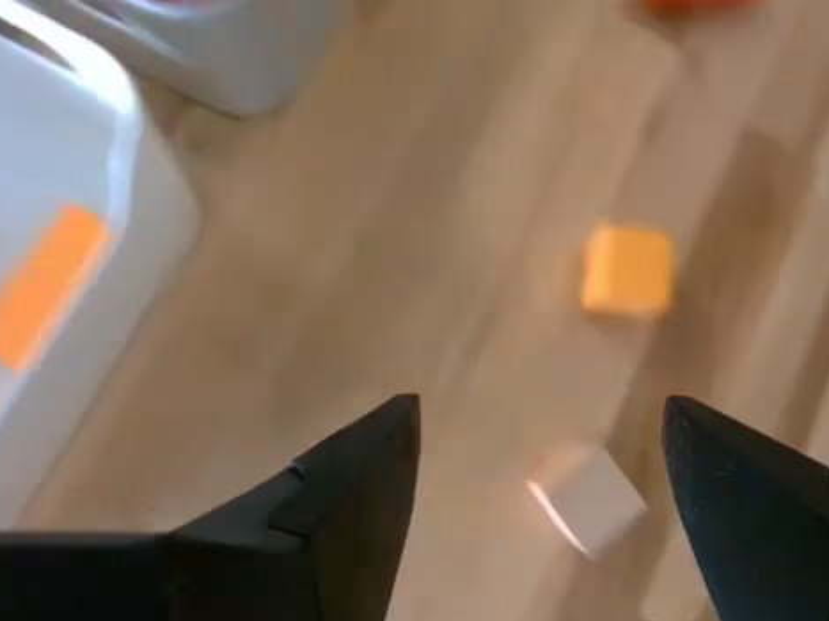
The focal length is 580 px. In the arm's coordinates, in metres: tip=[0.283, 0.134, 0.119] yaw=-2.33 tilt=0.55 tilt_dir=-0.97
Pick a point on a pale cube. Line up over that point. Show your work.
Pale cube: at (588, 501)
Where the gripper would land: (486, 429)
Gap right in the picture ≈ 0.035 m
Gap up in the picture ≈ -0.026 m
Picture right, in the arm's axes = (cos(yaw), sin(yaw)) = (cos(-2.33), sin(-2.33)) = (-0.688, -0.725)
Picture up, in the arm's axes = (-sin(yaw), cos(yaw)) = (0.725, -0.688)
Move = gap right * picture right + gap up * picture up = 0.035 * (-0.688, -0.725) + (-0.026) * (0.725, -0.688) = (-0.043, -0.007) m
Goal = tip + move = (0.283, 0.134) + (-0.043, -0.007) = (0.240, 0.127) m
Length of the move = sqrt((-0.043)^2 + (-0.007)^2) = 0.044 m
Lined up before the move (within 0.02 m)? 0.044 >= 0.02, so no
